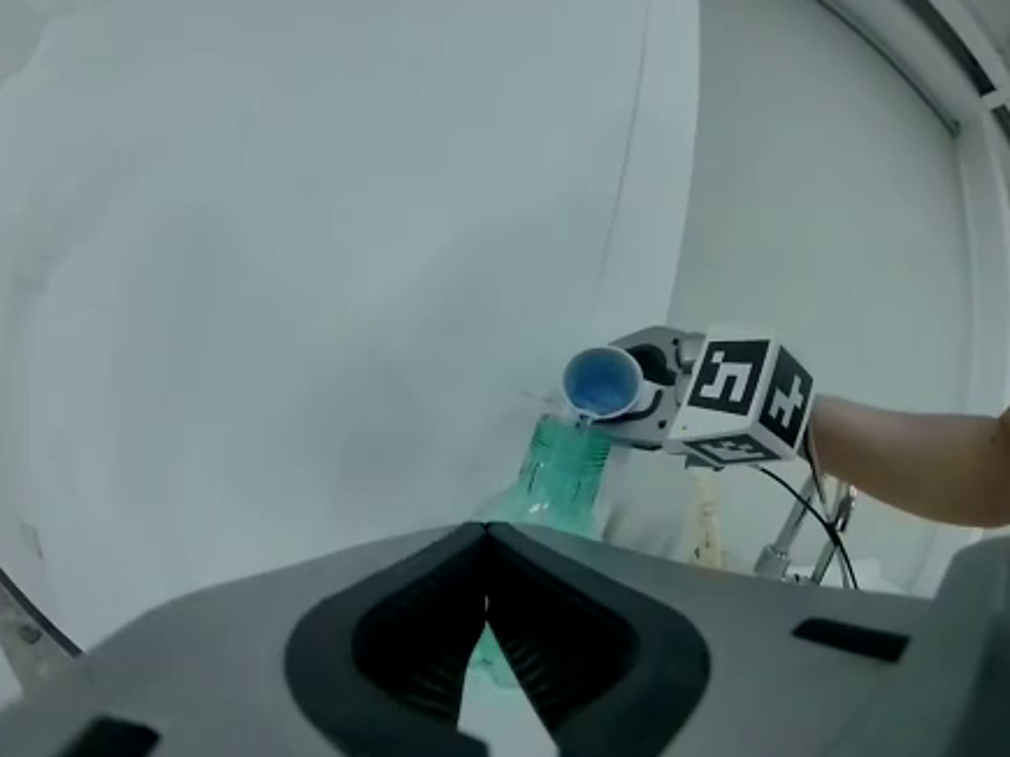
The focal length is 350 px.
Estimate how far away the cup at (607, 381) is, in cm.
33.7
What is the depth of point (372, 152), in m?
0.390
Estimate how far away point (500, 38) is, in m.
0.391
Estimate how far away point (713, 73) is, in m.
0.535
